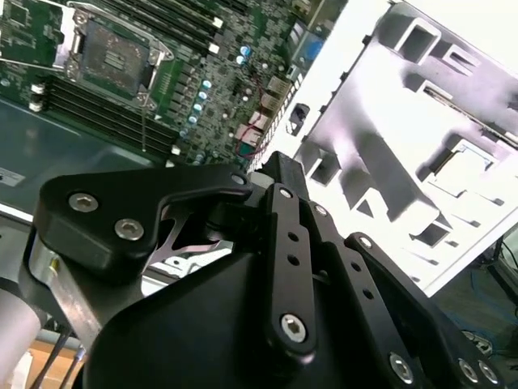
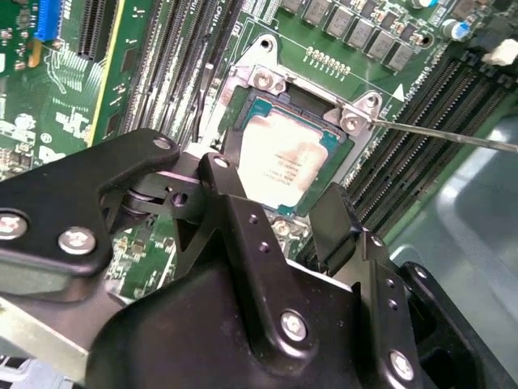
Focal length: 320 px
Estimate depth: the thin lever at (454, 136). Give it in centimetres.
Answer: 10.7
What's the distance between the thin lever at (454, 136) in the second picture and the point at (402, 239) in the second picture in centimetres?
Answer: 9.9
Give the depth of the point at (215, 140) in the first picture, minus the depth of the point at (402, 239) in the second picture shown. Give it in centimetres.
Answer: 16.7
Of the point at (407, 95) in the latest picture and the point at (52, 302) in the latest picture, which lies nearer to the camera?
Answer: point at (52, 302) in the latest picture
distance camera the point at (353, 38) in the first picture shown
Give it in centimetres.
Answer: 16.4
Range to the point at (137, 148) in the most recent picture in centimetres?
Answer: 10.0
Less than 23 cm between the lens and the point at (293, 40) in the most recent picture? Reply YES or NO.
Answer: YES.
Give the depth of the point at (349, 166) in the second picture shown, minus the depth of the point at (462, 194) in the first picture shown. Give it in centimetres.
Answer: -21.6
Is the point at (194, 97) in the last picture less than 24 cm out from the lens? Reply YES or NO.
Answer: YES.
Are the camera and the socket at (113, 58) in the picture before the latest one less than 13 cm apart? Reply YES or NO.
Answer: NO.
